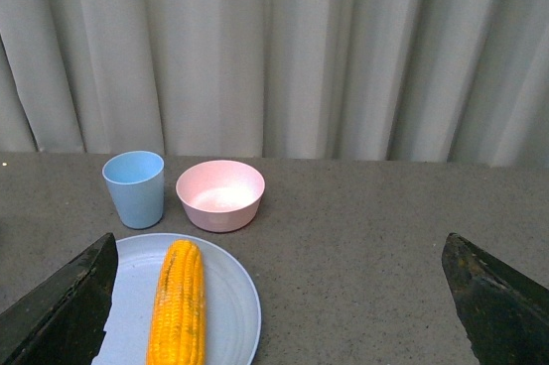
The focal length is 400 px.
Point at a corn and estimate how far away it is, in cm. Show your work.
Pixel: (178, 320)
Edges: (153, 313), (205, 315)
Size in the image = sqrt((205 - 153)**2 + (315 - 313)**2) = 52 px
True size ~ 4.7 cm
Depth = focal length * true size / size in the image = 400 * 4.7 / 52 = 36.2 cm
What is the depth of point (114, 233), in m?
0.53
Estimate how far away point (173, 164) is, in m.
0.67
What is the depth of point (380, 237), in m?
0.51
